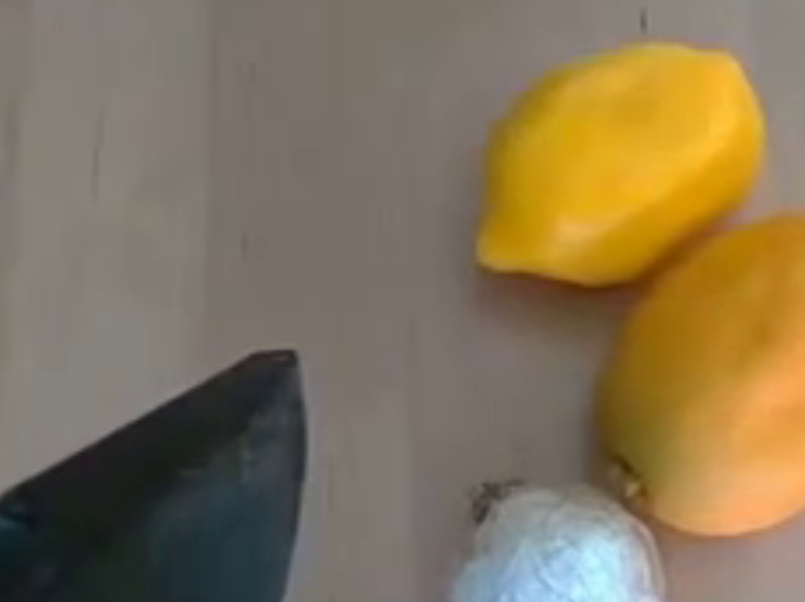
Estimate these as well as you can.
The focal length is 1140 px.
**Question:** will need to grip the yellow lemon at pixel 631,141, how wide is it
(a) 9 centimetres
(b) 6 centimetres
**Answer:** b

**Question:** Depth estimate for the whitish garlic bulb, please.
(a) 21 centimetres
(b) 11 centimetres
**Answer:** a

**Question:** What distance separates the yellow lemon at pixel 631,141 from the camera?
(a) 35 centimetres
(b) 24 centimetres
**Answer:** b

